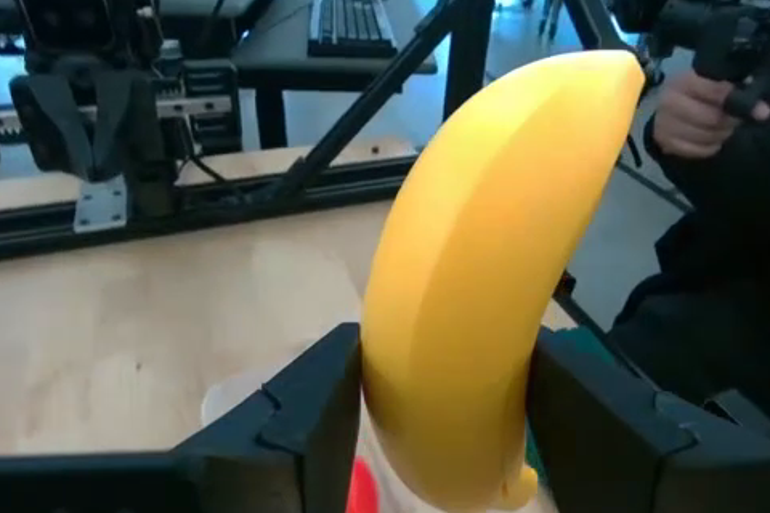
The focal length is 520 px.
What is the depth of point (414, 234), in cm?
8.7
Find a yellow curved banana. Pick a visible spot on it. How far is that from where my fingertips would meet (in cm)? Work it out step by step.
Where the fingertips would meet: at (448, 352), depth ≈ 11.0 cm
Yellow curved banana: at (494, 207), depth ≈ 8.4 cm
Ahead = object depth − fingertip depth = 8.4 − 11.0 = -2.6 cm
Right of the fingertips ≈ 0.5 cm
Down from the fingertips ≈ -2.8 cm
Total distance = √(ahead² + right² + down²) = √((-2.6)² + 0.5² + (-2.8)²) = 3.9 cm
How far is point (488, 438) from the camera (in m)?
0.098
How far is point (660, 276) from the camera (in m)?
0.891
